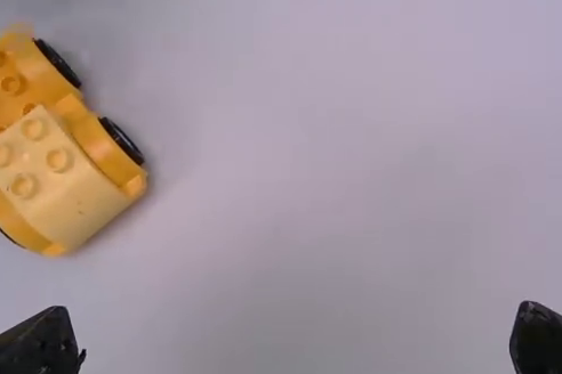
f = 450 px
- Depth of the pale yellow block from the viewer? (in centimetres)
= 17.1
- Does the pale yellow block lie left or right of the jaws?
= left
